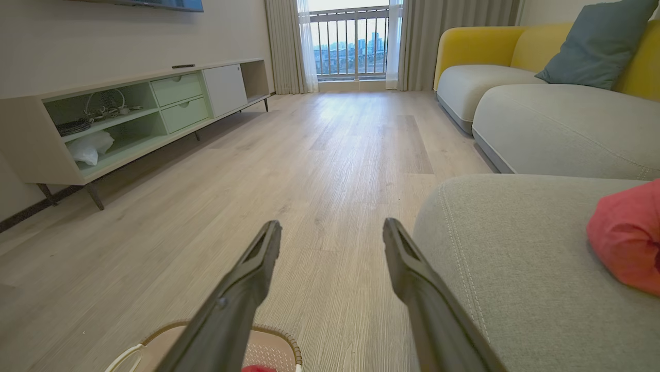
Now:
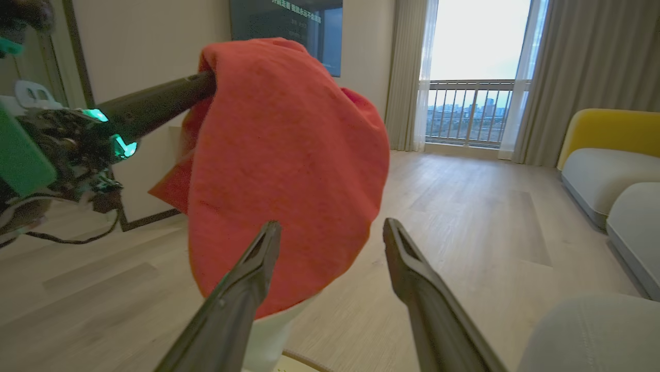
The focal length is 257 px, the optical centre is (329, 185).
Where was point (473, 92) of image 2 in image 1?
[353, 22]
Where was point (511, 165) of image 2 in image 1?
[397, 93]
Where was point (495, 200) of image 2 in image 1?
[385, 126]
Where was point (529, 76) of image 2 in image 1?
[400, 1]
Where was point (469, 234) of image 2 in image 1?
[366, 161]
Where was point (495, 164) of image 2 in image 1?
[384, 94]
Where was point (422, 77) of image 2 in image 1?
[300, 8]
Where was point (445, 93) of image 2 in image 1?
[327, 25]
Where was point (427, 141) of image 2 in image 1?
[319, 80]
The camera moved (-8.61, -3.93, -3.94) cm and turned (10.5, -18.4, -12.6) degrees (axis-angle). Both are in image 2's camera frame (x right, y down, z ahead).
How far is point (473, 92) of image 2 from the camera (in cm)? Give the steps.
Same point in image 1: (353, 22)
Lens distortion: small
With the camera's turn undone = (353, 22) rotated by (-10.5, 18.4, 12.6) degrees = (467, 87)
Shift in x = 467 - 473 = -6 px, too small to triangulate
Depth: about 329.1 cm
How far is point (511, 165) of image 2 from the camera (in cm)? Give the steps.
Same point in image 1: (397, 93)
Lens distortion: small
With the camera's turn undone = (397, 93) rotated by (-10.5, 18.4, 12.6) degrees = (508, 161)
Shift in y = 161 - 165 = -4 px, too small to triangulate
Depth: about 292.2 cm
